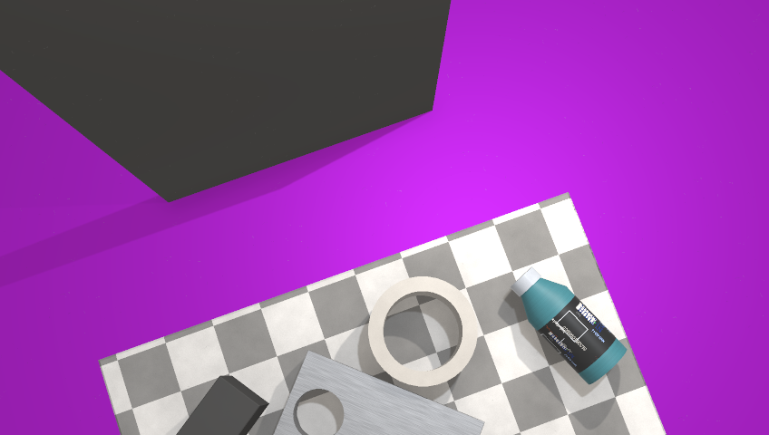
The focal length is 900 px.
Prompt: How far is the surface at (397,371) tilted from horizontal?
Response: 0°

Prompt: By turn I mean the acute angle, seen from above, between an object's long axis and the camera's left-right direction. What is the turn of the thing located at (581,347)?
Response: 47°

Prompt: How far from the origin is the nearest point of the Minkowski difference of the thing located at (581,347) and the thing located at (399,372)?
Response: 4.5cm

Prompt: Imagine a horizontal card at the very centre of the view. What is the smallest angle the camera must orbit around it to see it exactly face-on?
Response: 10°

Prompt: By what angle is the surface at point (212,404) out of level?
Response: 0°

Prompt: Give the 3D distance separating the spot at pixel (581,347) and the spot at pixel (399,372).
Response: 17.5cm

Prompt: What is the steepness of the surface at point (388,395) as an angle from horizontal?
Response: 0°

